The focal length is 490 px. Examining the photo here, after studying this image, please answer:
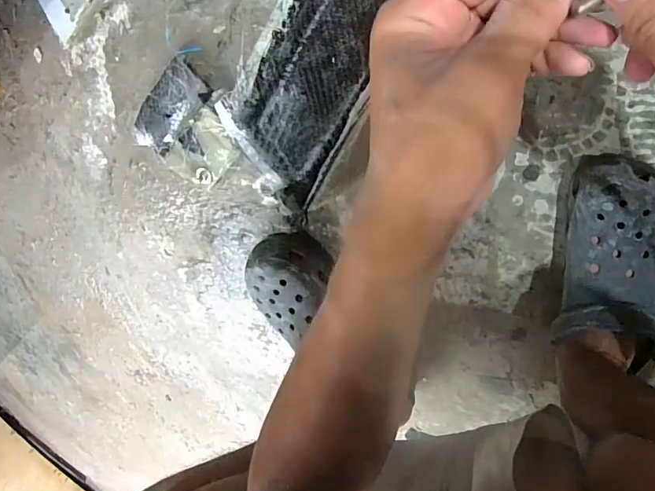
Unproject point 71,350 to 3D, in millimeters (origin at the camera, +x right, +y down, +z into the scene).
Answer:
(-580, 213, 955)

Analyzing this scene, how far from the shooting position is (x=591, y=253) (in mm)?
361

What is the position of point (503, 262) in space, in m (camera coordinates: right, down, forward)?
(0.174, 0.014, 0.458)

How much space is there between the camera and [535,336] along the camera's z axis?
1.608 feet

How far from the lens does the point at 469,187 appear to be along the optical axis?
18.2 cm

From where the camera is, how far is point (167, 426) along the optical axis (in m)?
0.976

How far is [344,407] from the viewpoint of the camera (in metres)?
0.252

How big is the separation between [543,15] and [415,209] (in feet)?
0.305

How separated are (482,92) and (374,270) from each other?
94 mm

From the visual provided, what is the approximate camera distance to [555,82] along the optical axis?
347 mm

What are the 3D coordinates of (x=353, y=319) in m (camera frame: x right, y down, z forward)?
(0.013, 0.036, 0.234)

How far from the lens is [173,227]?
60.8cm

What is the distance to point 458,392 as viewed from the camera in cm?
58.7

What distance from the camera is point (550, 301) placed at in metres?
0.462
